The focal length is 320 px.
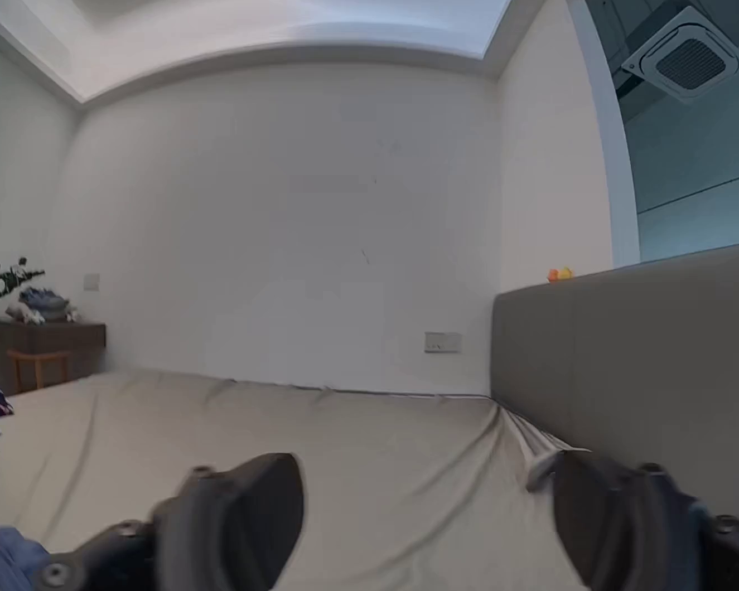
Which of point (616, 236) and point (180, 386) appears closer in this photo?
point (616, 236)

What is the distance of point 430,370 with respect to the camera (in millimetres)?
1455

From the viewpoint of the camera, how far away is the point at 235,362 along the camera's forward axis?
1.485m

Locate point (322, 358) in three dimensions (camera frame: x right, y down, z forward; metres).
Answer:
(-0.229, 0.294, 1.477)

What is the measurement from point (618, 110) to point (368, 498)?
137.0 centimetres

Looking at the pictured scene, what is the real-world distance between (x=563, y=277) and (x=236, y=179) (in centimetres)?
162.4

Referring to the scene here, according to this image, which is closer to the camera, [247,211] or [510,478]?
[510,478]

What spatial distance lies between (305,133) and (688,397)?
189.1 centimetres

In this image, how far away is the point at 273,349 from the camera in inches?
58.56

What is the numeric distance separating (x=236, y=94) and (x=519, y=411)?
2.280 meters

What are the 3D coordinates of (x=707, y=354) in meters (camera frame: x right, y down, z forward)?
(0.541, 0.087, 0.300)

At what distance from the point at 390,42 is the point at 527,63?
78.9cm

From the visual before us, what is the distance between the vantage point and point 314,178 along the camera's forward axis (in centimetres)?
157.1

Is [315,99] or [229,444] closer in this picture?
[229,444]

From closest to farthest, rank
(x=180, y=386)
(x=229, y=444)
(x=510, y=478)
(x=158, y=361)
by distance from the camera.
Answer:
(x=510, y=478)
(x=229, y=444)
(x=180, y=386)
(x=158, y=361)

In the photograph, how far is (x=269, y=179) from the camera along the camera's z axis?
1577mm

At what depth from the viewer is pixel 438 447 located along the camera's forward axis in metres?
0.889

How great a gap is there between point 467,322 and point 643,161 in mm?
3847

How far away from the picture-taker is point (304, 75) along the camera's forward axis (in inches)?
65.01

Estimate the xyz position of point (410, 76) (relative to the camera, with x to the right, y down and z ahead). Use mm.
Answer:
(185, -1338, 1639)

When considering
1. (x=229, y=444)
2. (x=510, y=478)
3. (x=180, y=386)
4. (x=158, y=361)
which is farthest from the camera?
(x=158, y=361)

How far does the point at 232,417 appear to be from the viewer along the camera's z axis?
1047 mm

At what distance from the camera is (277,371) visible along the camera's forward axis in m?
1.476
